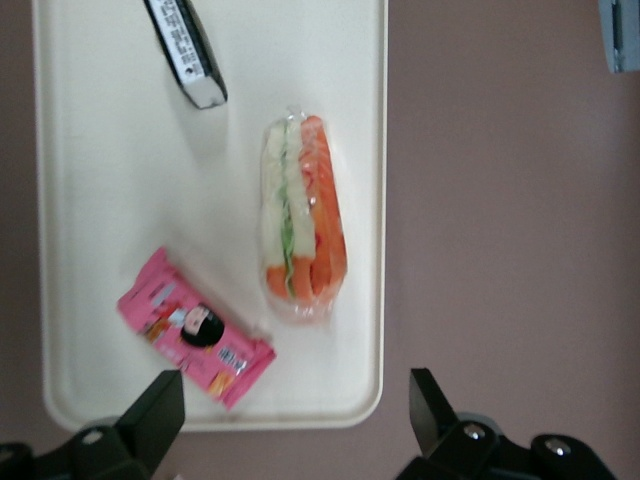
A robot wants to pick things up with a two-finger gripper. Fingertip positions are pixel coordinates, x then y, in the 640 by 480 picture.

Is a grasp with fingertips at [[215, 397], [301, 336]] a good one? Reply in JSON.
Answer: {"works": false, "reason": "off_balance"}

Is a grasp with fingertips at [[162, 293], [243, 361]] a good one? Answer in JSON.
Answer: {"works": false, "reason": "too_narrow"}

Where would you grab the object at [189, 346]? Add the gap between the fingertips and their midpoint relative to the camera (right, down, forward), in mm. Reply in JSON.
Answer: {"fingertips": [[171, 369], [235, 285]], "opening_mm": 84, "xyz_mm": [-96, 69, 304]}

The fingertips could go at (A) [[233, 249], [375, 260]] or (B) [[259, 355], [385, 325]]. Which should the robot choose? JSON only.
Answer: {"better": "A", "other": "misses"}

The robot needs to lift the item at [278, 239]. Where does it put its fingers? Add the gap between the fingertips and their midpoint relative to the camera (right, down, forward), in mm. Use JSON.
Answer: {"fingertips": [[249, 261], [358, 242]], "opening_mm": 68, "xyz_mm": [-12, 7, 241]}

